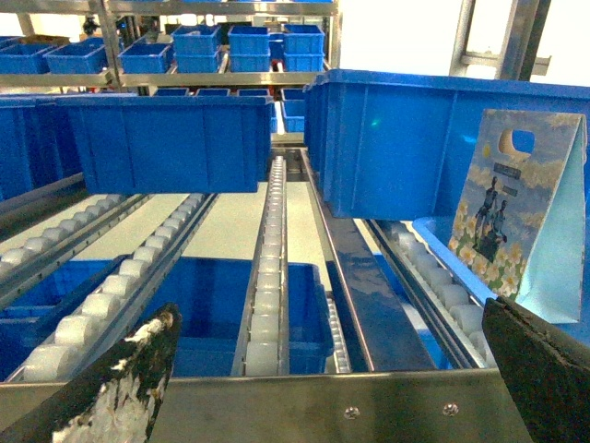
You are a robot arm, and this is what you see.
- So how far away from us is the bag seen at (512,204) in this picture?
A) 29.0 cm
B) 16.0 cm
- A
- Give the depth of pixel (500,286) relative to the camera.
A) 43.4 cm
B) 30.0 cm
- B
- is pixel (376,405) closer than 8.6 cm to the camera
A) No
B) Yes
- A
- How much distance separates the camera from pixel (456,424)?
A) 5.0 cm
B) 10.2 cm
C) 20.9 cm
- C
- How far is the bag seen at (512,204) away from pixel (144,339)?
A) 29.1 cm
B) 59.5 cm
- A
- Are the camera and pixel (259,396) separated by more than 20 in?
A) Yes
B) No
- B
